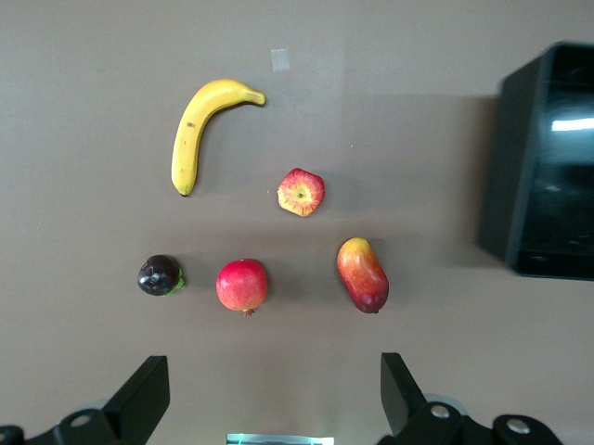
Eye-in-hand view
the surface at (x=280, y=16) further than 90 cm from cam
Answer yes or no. no
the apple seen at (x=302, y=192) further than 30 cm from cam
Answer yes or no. yes
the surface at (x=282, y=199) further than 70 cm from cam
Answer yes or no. no
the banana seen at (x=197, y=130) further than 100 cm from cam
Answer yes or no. no
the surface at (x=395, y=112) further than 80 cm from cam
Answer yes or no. no
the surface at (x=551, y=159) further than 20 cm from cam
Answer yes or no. yes
